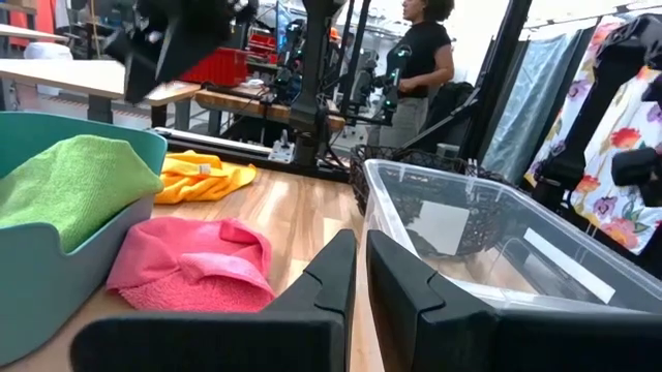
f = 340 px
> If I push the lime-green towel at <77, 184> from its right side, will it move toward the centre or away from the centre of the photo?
Away from the centre.
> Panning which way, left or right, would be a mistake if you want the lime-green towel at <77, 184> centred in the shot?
Right.
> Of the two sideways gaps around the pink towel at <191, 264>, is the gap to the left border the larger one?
No.
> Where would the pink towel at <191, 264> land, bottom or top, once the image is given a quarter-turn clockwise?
Top.
